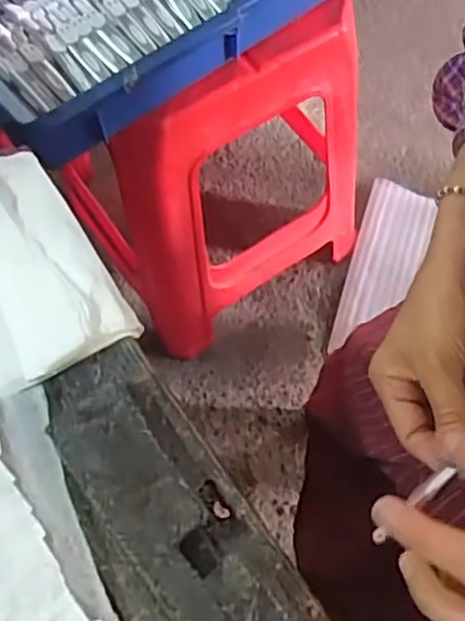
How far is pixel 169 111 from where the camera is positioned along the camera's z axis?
0.575 metres

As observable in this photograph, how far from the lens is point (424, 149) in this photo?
107.9 cm

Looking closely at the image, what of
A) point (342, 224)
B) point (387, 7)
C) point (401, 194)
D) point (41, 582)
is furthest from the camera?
point (387, 7)

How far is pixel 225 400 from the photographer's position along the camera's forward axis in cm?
94.5

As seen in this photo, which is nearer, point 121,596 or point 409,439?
point 121,596

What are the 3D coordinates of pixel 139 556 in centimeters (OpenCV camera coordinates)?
(-3.8, 10.4, 28.7)

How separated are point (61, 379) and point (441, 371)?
0.190 metres

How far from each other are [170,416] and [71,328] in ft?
0.222

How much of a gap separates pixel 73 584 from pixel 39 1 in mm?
508

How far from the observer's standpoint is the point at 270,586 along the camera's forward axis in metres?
0.292

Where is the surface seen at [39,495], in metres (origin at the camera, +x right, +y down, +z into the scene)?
(-0.087, 0.084, 0.311)

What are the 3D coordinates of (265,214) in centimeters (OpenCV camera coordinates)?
(5.5, -15.6, 104.5)

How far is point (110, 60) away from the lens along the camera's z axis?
576 millimetres

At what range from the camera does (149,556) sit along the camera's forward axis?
0.935ft

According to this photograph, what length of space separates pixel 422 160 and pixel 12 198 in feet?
2.845

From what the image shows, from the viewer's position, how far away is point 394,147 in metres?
1.082

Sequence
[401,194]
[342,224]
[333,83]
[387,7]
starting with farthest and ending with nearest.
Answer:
[387,7] → [401,194] → [342,224] → [333,83]

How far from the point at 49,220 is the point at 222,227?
66.8cm

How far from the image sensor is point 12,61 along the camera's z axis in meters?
0.570

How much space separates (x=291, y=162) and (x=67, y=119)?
0.623 metres

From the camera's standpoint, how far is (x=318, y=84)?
0.656m

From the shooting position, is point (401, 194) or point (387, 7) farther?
point (387, 7)
